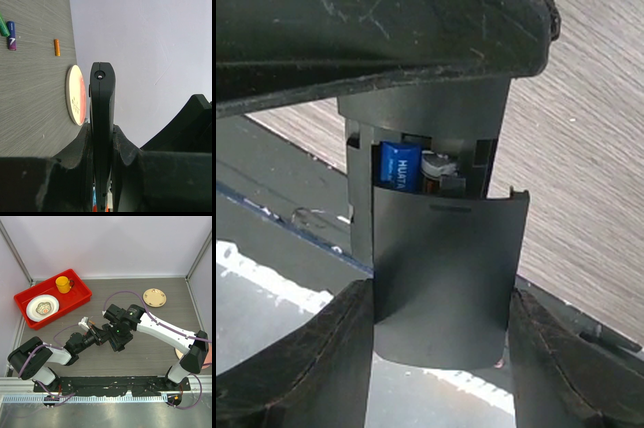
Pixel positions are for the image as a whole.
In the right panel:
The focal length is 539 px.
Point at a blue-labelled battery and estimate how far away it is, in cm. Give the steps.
Pixel: (397, 166)
Edges: (396, 190), (402, 143)
Apparent span = sqrt((402 - 396)^2 + (190 - 143)^2) = 47 px
Actual span ≈ 1.2 cm
Distance = focal length * actual span / apparent span = 539 * 1.2 / 47 = 13.8 cm
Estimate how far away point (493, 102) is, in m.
0.118
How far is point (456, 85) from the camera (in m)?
0.113
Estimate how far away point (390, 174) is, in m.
0.129
